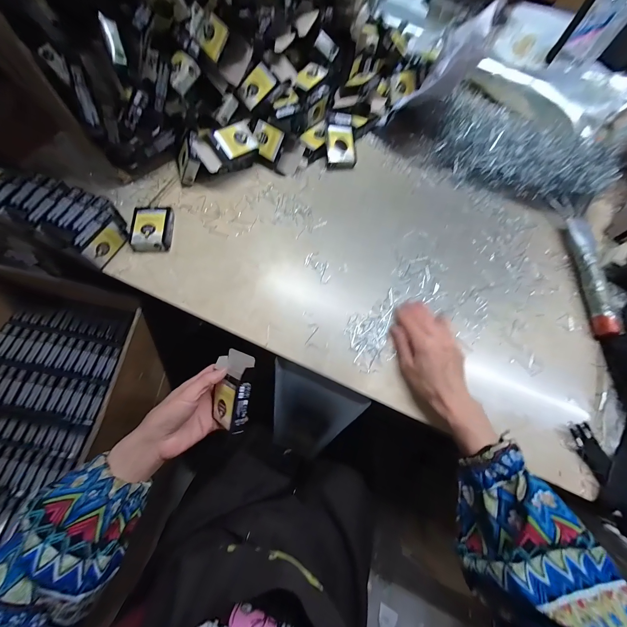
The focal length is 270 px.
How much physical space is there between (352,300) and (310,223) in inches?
6.33

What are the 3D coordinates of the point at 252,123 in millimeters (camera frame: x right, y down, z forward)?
(-112, -346, 489)

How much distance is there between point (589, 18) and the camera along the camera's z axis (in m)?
0.54

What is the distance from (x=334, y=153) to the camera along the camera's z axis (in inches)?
19.63

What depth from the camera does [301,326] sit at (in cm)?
40.1

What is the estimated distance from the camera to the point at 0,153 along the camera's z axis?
0.50m

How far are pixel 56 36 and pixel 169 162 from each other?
0.624 ft

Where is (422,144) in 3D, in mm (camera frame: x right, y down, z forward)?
(226, -349, 553)

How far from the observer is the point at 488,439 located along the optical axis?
29.9 cm

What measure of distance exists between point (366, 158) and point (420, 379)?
43.5 centimetres

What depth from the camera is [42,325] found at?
54.1 centimetres

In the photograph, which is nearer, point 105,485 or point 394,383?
point 105,485

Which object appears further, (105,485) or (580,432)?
(580,432)

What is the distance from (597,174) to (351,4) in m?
0.56

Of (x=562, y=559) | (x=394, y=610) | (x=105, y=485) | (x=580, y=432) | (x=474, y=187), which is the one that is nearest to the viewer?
(x=562, y=559)

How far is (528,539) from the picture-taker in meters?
0.23

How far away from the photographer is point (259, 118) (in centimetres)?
49.1

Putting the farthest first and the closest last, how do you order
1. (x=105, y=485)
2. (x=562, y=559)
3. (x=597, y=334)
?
(x=597, y=334)
(x=105, y=485)
(x=562, y=559)

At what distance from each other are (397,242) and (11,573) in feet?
1.94

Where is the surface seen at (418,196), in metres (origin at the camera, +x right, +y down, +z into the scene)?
(0.194, -0.217, 0.496)

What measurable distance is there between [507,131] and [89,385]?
0.89 metres

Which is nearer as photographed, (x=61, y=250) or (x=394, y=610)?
(x=61, y=250)

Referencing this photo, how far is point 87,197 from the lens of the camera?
1.297 feet
